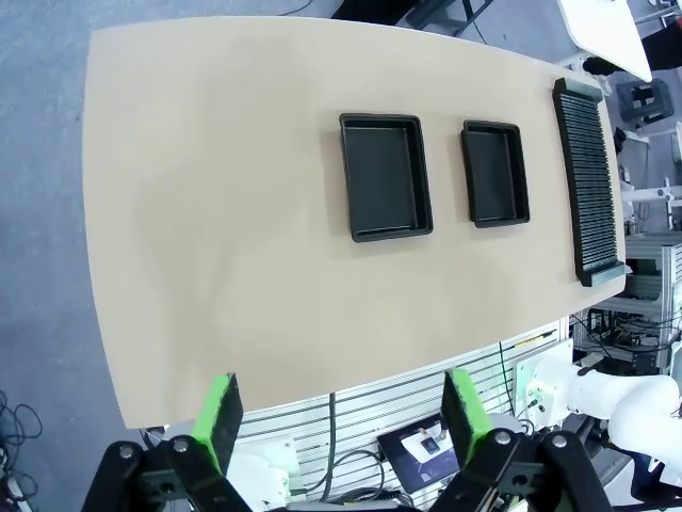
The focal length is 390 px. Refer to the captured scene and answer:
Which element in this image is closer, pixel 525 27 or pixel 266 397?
pixel 266 397

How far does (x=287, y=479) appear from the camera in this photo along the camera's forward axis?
676 mm

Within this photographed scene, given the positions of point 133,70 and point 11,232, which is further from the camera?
point 11,232

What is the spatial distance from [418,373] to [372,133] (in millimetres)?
500

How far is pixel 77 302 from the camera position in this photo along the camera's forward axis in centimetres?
115.3

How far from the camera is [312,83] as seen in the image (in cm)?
54.4

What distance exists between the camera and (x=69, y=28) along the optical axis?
1.04 metres

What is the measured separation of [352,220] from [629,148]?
10.153 feet

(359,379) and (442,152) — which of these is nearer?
(359,379)

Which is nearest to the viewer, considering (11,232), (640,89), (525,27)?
(11,232)

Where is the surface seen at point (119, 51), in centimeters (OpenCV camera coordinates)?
(-32.5, -30.7, 43.6)

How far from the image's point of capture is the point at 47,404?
110.6cm

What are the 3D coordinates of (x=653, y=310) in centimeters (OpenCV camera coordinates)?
(155.9, 24.8, 145.2)

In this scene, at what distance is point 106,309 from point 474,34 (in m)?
2.12

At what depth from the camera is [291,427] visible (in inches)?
27.28

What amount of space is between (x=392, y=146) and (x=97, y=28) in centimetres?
136.7

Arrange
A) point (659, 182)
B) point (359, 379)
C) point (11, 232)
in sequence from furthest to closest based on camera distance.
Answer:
point (659, 182) > point (11, 232) > point (359, 379)

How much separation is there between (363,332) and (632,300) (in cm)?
178.4

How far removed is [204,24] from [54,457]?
1644mm

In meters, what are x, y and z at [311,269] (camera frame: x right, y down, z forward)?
(-0.044, 0.012, 0.557)

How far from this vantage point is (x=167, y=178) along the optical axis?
1.569 feet

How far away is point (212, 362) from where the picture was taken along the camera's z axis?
0.51 m

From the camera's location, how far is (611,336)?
1.84 meters
